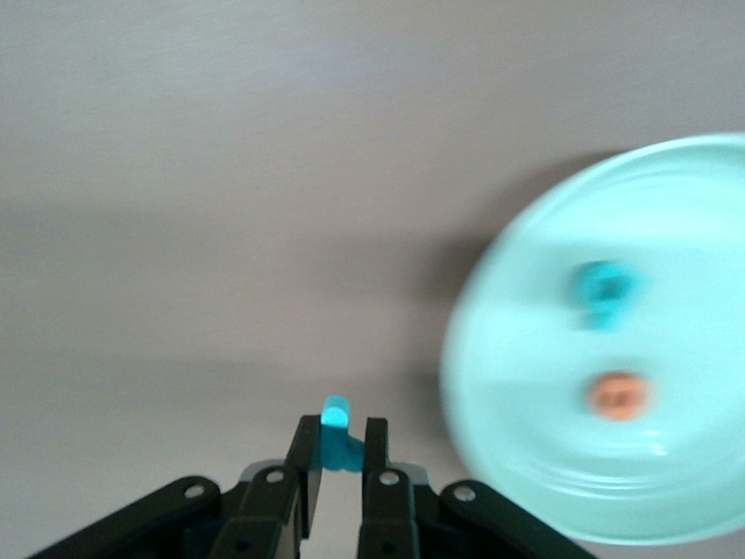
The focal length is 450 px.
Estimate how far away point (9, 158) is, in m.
0.205
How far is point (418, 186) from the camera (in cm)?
20.4
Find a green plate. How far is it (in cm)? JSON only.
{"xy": [524, 465], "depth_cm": 23.0}
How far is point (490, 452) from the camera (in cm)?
22.1
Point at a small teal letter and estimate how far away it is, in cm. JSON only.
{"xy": [338, 432], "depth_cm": 14.7}
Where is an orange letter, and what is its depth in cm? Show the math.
Position in the image: (616, 397)
Edge pixels: (589, 397), (645, 397)
Size in the image = 645 - 589 = 56 px
Physical size ≈ 2.8 cm
Distance from the camera = focal length * physical size / size in the image = 450 * 2.8 / 56 = 22.5 cm
